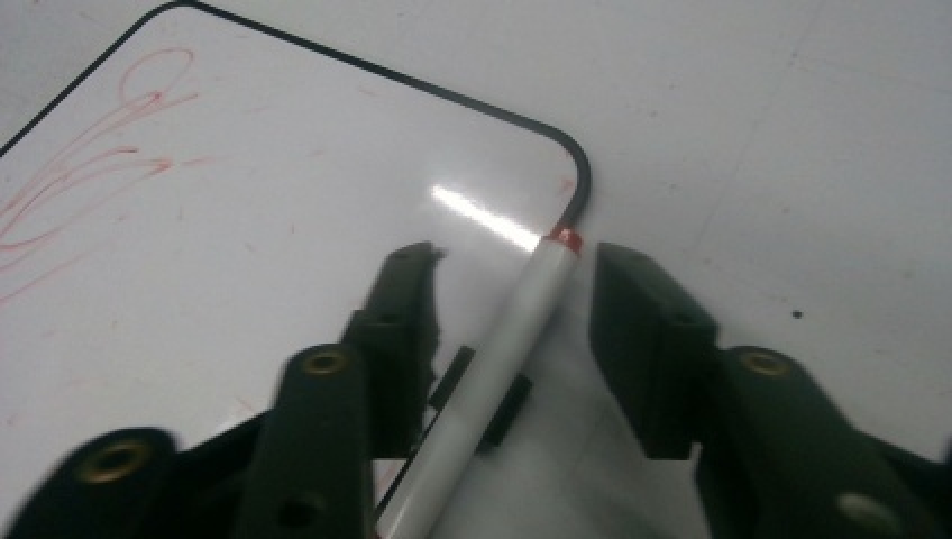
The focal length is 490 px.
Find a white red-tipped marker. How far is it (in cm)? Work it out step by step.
Pixel: (495, 362)
Endpoints: (463, 375), (504, 398)
Apparent span = sqrt((504 - 463)**2 + (398 - 375)**2) = 47 px
Real span ~ 1.0 cm
Depth = focal length * real span / apparent span = 490 * 1.0 / 47 = 10.4 cm
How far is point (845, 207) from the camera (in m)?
0.118
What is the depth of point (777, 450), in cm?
5.3
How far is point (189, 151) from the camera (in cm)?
16.5
